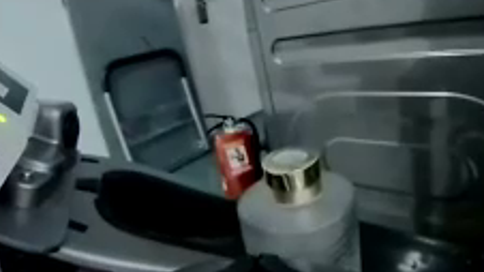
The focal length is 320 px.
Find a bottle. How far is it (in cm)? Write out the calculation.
Pixel: (296, 217)
Edges: (242, 195), (354, 214)
Size in the image = √((354 − 242)² + (214 − 195)²) = 114 px
Physical size ≈ 5.7 cm
Distance from the camera = focal length × physical size / size in the image = 320 × 5.7 / 114 = 16.0 cm
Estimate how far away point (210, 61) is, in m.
2.27
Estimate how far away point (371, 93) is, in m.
0.47
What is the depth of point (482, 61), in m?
0.35
